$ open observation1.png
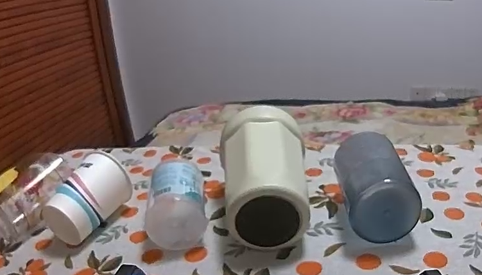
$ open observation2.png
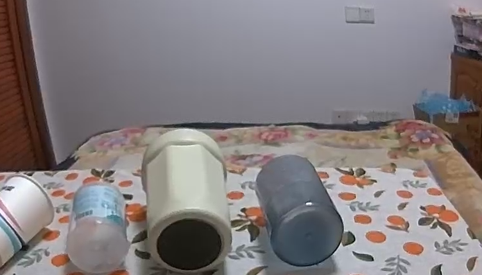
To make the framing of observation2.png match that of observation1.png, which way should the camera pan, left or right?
left
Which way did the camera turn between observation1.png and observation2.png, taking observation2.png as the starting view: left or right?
left
